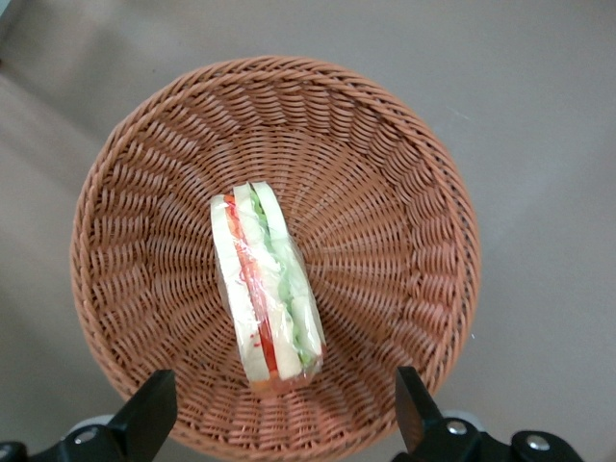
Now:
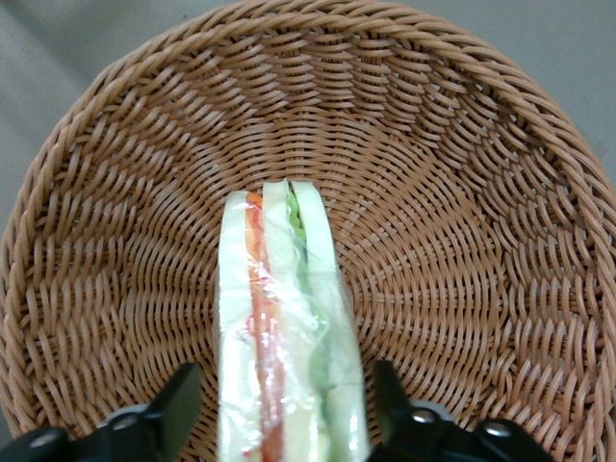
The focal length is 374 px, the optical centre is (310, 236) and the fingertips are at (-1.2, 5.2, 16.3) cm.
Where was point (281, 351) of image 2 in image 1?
[261, 285]
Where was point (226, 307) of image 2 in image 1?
[225, 269]
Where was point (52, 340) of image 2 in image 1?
[114, 314]
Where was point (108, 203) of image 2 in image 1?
[130, 218]
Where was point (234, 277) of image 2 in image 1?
[226, 251]
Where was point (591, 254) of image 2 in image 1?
[444, 201]
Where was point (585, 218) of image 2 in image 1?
[436, 179]
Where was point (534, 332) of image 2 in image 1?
[427, 255]
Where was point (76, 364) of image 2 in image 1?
[132, 328]
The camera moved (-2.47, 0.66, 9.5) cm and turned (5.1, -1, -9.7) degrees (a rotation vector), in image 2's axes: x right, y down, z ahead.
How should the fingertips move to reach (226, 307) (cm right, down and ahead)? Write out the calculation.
In image 1: (225, 269)
Lens distortion: small, but the point shifts too little to triangulate reliably
Estimated depth ≈ 14.4 cm
Right of the camera = (x - centre x) × depth / focal length = (226 - 310) × 14.4 / 374 = -3.2 cm
Down from the camera = (y - centre y) × depth / focal length = (307 - 236) × 14.4 / 374 = 2.7 cm
From the fingertips = (right, down, depth) - fingertips = (-3.2, 2.7, 14.4) - (-1.2, 5.2, 16.3) = (-2.0, -2.5, -1.9) cm
Between the fingers? no
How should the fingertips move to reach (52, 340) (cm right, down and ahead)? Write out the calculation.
In image 1: (114, 314)
Lens distortion: small
Without the rotation = (114, 314) rotated by (-5.1, 1, 9.7) degrees = (105, 314)
Parallax in x = 105 - 52 = 53 px
Pixels from centre = 105 - 310 = -205 px
Depth = (focal length × move right - pixels from centre × move ahead) / parallax = (374 × (-2.47) - (-205) × 9.5) / 53 = (-923.78 - (-1947.5)) / 53 = 1023.72 / 53 = 19.3 cm
Right of the camera = (x - centre x) × depth / focal length = (52 - 310) × 19.3 / 374 = -13.3 cm
Down from the camera = (y - centre y) × depth / focal length = (340 - 236) × 19.3 / 374 = 5.4 cm
From the fingertips = (right, down, depth) - fingertips = (-13.3, 5.4, 19.3) - (-1.2, 5.2, 16.3) = (-12.1, 0.2, 3.0) cm
Between the fingers? no
